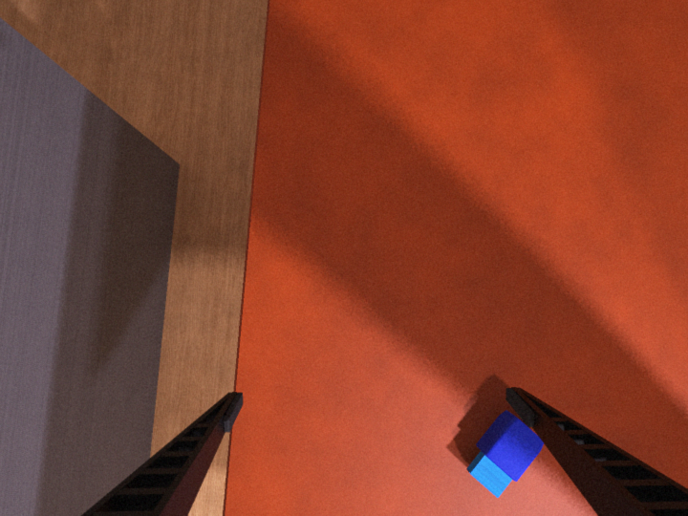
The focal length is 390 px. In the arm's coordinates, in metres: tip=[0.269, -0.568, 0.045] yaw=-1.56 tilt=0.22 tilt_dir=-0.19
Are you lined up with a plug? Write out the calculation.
Plug: pixel (505, 453)
Spot straight below the gripper: (350, 340)
Gap right in the picture: about 0.097 m
Gap up in the picture: about -0.070 m
Picture right, in the arm's axes = (cos(yaw), sin(yaw)) = (cos(-1.56), sin(-1.56)) = (0.011, -1.000)
Picture up, in the arm's axes = (-sin(yaw), cos(yaw)) = (1.000, 0.011)
Move = gap right * picture right + gap up * picture up = 0.097 * (0.011, -1.000) + (-0.070) * (1.000, 0.011) = (-0.069, -0.098) m
Goal = tip + move = (0.269, -0.568) + (-0.069, -0.098) = (0.200, -0.666) m
Distance to move = sqrt((-0.069)^2 + (-0.098)^2) = 0.120 m
Lined up (within 0.02 m)? 0.120 >= 0.02, so no
